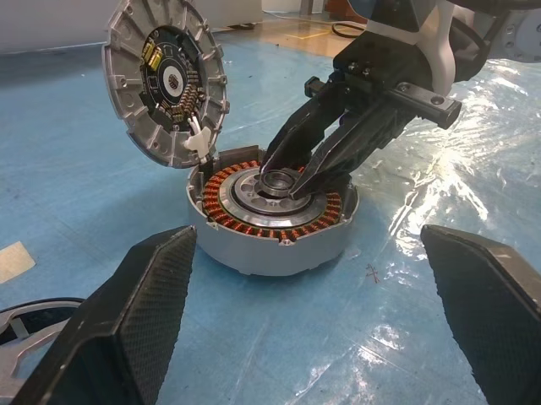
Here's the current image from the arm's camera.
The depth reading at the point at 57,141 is 29 cm.
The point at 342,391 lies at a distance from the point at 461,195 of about 20 cm.
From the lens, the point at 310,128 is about 20 cm away.
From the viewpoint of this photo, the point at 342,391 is 14 cm away.
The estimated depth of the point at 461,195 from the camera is 26 cm.
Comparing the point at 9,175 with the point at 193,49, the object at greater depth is the point at 9,175.
